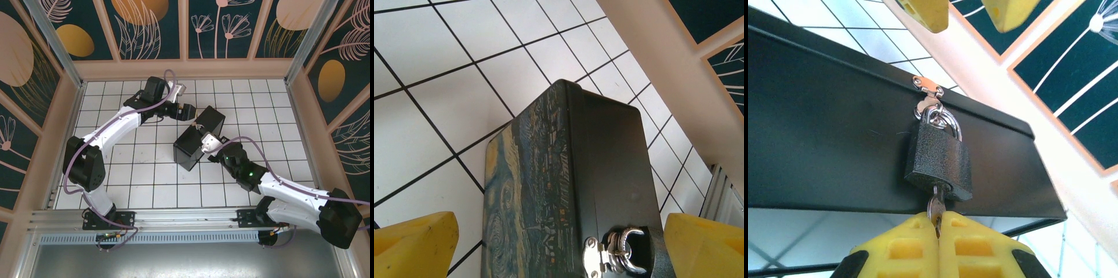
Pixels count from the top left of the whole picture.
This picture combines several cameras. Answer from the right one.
Prompt: What is the vertical displacement of the dark textured padlock located at (938, 162) from the gripper axis in the gripper's own frame? Roughly is fine.
Response: Should be 19 millimetres up.

Prompt: Where do I need to move, side to side and up and down, to be pointing at the silver key located at (935, 207)? Roughly is fine.
Response: Correction is 1 millimetre left and 8 millimetres up.

Prompt: how far forward must the claw go to be level with the dark textured padlock located at (938, 162)
Roughly is fine.
Response: Roughly 17 millimetres ahead of the tips.

